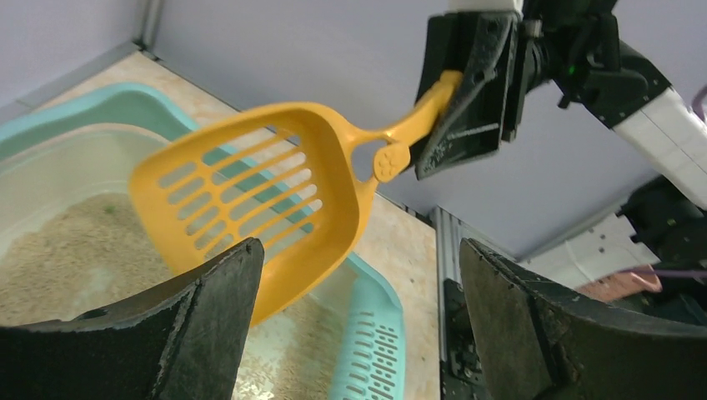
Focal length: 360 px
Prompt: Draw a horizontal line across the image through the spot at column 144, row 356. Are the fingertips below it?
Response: Nope.

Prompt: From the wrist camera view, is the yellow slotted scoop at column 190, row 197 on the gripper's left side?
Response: yep

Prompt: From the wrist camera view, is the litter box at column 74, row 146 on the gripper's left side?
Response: yep

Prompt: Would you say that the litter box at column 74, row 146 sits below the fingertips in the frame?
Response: Nope.

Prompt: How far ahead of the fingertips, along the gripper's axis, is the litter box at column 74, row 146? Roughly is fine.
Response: The fingertips would draw even with the litter box at column 74, row 146 after a forward move of 21 centimetres.

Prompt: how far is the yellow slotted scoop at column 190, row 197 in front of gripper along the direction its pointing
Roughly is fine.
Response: The remaining forward travel before the fingers are even with the yellow slotted scoop at column 190, row 197 is 3 centimetres.

